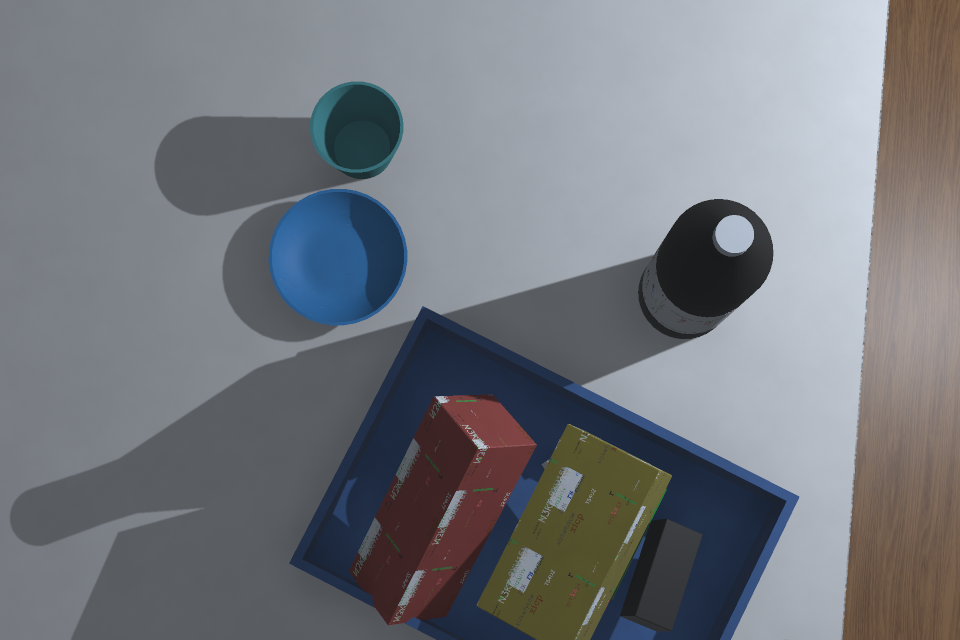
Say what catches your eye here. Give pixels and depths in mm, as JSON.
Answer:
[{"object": "block", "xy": [661, 575], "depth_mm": 1529}, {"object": "box", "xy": [574, 539], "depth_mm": 1480}]

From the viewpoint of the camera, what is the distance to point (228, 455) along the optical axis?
1.619 metres

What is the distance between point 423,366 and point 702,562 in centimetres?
31.9

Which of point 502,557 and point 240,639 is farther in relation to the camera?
point 240,639

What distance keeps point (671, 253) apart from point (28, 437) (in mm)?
640

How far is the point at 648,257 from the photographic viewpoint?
5.407 feet

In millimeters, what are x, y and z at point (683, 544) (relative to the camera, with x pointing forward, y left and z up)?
(1541, -182, -201)

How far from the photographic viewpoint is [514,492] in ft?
5.296

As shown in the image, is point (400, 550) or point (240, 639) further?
point (240, 639)

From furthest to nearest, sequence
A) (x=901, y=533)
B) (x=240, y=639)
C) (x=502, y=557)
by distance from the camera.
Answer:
(x=901, y=533), (x=240, y=639), (x=502, y=557)

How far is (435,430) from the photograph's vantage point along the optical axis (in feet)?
4.806

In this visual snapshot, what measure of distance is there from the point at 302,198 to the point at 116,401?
26.1 cm

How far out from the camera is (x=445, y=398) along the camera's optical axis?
1.471 meters

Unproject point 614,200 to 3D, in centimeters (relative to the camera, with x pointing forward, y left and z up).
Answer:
(165.5, -12.9, 11.5)

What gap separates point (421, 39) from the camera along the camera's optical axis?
1.675 m

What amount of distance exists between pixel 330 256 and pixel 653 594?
44.0 cm

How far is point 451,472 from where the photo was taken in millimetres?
1449

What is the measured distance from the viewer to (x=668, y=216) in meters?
1.653
